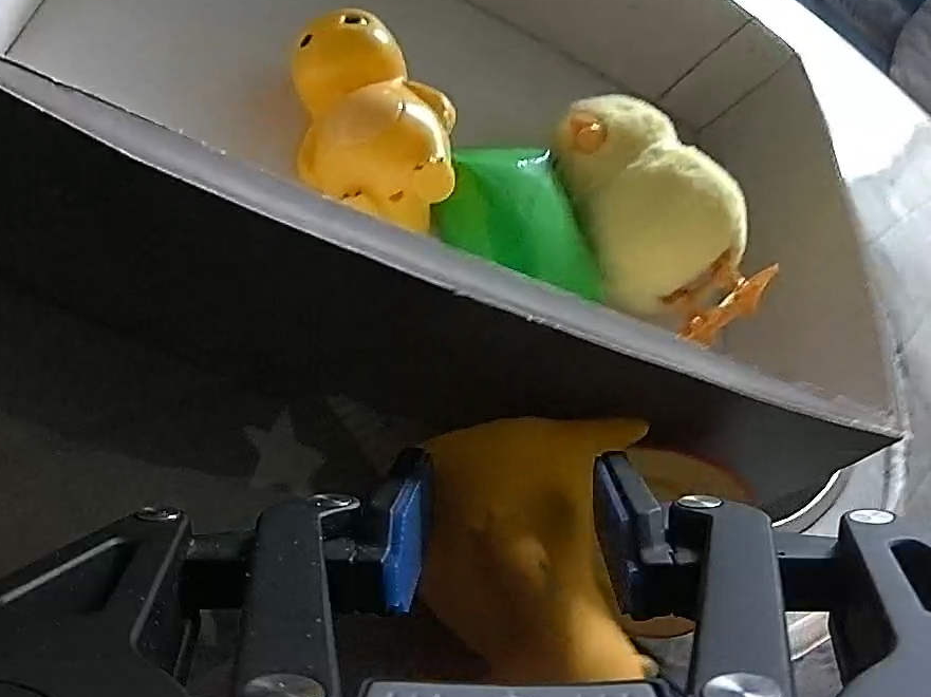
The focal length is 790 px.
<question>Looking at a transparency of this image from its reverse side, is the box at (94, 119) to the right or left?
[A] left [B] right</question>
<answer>B</answer>
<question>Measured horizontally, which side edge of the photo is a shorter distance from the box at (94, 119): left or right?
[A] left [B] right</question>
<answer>A</answer>
